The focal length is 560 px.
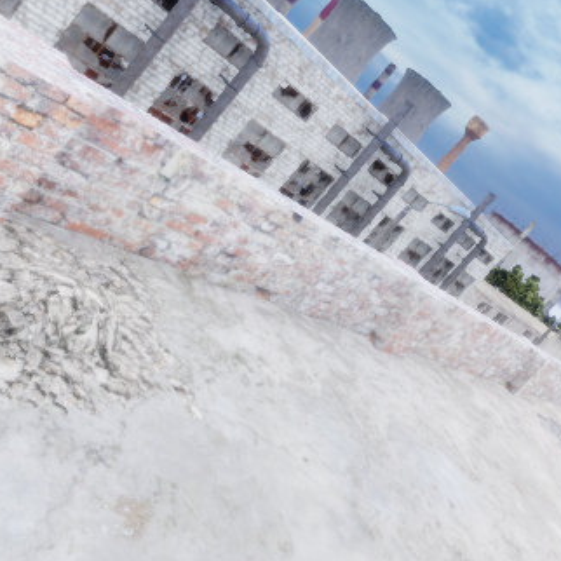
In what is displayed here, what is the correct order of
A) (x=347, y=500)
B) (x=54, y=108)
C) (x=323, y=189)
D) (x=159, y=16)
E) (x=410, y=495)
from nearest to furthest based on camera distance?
(x=54, y=108) < (x=347, y=500) < (x=410, y=495) < (x=159, y=16) < (x=323, y=189)

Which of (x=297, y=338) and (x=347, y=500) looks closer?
(x=347, y=500)

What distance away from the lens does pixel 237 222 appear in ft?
13.4

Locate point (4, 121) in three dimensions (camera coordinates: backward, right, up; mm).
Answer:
(-2720, -1284, 772)

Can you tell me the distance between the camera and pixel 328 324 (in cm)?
549

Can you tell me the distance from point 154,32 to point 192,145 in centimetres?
2000

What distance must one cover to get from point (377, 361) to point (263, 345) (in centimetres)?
189

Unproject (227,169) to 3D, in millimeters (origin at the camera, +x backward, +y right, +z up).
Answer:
(-3833, -351, 782)

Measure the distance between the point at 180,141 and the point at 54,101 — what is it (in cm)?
91

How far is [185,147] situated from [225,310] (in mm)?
1235

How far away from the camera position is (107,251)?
11.9 ft

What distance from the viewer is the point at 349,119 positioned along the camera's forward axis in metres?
29.7

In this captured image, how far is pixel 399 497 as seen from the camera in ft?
12.3

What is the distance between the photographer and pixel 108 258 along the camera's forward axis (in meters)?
3.59

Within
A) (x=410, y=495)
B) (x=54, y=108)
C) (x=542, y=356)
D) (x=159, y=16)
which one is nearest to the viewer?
(x=54, y=108)

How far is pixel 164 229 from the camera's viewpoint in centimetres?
384

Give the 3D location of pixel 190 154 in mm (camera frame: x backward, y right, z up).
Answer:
(-3527, -551, 816)

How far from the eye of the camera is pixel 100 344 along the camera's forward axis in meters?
2.81

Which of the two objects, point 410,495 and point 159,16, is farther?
point 159,16

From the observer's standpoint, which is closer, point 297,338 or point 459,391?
point 297,338

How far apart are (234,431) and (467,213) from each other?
65.3ft

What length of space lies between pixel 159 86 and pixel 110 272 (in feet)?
73.6

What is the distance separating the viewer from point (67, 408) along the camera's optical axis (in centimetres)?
243
